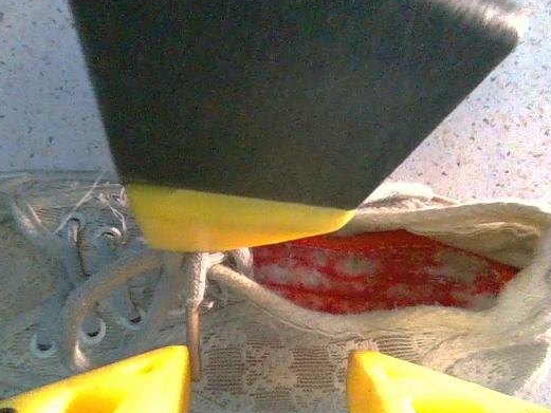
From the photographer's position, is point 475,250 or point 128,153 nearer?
point 128,153

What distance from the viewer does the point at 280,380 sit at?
11.3 cm

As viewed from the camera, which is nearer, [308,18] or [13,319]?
[308,18]

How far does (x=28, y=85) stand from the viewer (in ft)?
0.707

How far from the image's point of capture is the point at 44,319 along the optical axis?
4.91 inches

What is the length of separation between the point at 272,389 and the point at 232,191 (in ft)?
0.263

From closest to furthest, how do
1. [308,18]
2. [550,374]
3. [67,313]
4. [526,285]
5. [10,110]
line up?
1. [308,18]
2. [526,285]
3. [67,313]
4. [550,374]
5. [10,110]

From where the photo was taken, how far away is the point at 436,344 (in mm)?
109

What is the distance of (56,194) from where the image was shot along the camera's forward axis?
0.470ft

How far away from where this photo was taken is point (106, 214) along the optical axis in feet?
0.451

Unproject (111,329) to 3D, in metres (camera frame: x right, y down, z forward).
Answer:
(-0.050, 0.037, 0.121)

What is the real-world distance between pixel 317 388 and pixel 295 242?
48mm

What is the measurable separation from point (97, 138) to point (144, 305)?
117 mm

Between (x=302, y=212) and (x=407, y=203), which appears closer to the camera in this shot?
(x=302, y=212)

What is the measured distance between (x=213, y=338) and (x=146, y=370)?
4.0cm

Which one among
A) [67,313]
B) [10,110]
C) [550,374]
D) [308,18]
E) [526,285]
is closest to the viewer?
[308,18]

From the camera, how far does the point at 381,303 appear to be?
136 mm

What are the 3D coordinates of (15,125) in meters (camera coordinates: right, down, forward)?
(-0.133, -0.042, 0.206)

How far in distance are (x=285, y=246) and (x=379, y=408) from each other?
0.250ft

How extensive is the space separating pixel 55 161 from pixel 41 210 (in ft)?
0.229

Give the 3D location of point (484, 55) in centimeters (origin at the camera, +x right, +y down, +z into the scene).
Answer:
(2.5, -1.8, 5.1)

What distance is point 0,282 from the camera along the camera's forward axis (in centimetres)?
14.2

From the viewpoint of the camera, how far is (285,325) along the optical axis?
11.2 cm
